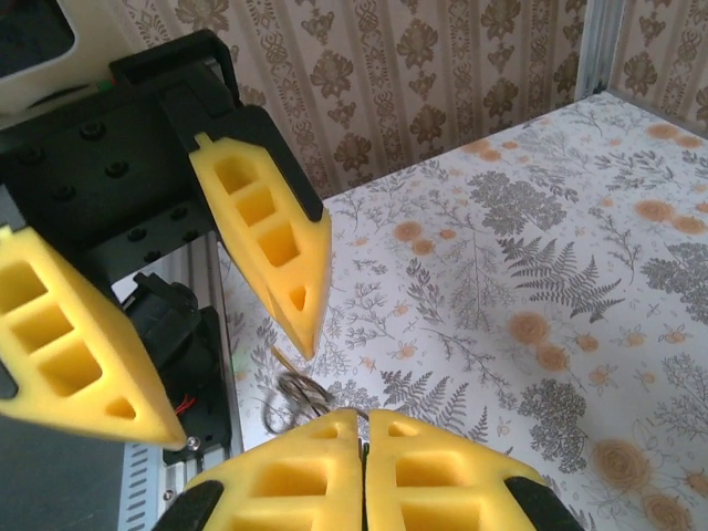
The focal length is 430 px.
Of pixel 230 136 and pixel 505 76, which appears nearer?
pixel 230 136

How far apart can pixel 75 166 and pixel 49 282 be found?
1.55 inches

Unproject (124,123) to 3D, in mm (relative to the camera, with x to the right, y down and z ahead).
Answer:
(-67, -41, 124)

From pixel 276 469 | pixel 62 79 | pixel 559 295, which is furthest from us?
pixel 559 295

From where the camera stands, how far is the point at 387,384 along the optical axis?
0.45m

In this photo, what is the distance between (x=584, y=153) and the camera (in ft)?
2.09

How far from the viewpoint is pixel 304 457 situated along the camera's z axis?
0.232ft

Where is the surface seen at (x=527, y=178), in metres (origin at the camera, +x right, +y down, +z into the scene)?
(0.247, -0.126, 0.625)

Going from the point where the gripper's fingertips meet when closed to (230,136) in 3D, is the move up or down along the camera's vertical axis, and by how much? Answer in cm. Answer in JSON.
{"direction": "up", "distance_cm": 7.2}

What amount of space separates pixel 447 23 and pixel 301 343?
0.69 meters

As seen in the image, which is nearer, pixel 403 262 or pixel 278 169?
pixel 278 169

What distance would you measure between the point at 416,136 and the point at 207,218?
657 millimetres

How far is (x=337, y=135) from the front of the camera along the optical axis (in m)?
0.72

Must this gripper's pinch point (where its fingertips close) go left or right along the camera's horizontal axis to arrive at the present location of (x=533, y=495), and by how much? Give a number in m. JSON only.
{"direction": "right", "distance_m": 0.023}

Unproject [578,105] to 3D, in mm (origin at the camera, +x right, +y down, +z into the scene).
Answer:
(375, -271, 726)

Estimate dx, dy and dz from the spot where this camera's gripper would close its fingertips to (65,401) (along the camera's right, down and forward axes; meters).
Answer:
(-0.068, -0.005, 0.004)

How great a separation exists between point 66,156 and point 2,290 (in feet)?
0.13

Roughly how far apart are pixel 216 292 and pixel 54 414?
52.2 cm

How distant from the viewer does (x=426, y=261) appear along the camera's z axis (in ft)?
1.82

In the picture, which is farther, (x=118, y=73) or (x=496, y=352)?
(x=496, y=352)

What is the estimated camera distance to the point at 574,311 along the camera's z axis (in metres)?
0.46

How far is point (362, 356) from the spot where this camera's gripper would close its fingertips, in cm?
39.2

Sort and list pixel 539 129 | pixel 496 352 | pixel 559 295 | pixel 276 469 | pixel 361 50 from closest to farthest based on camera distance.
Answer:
pixel 276 469 < pixel 496 352 < pixel 559 295 < pixel 361 50 < pixel 539 129

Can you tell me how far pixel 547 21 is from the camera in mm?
705

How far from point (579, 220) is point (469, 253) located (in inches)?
5.73

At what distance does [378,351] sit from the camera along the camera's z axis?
1.574ft

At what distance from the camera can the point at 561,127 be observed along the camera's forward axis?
2.276ft
